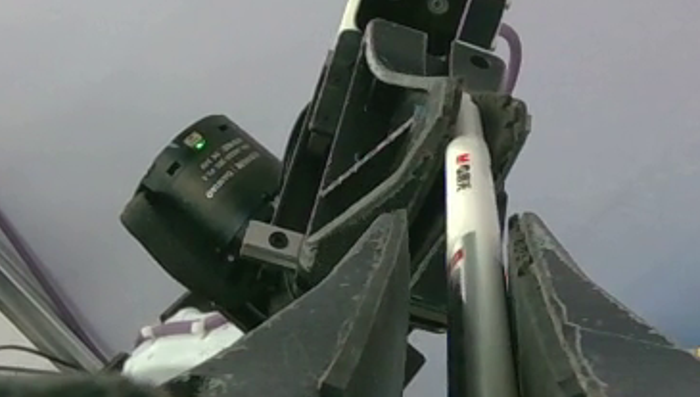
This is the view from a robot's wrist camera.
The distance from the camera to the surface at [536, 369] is 0.092 metres.
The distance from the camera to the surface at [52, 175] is 0.802 metres.
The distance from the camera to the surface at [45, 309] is 0.809 metres.
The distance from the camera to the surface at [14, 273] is 0.806 metres.
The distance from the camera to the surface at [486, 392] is 0.108 metres.
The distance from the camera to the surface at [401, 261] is 0.122 metres.
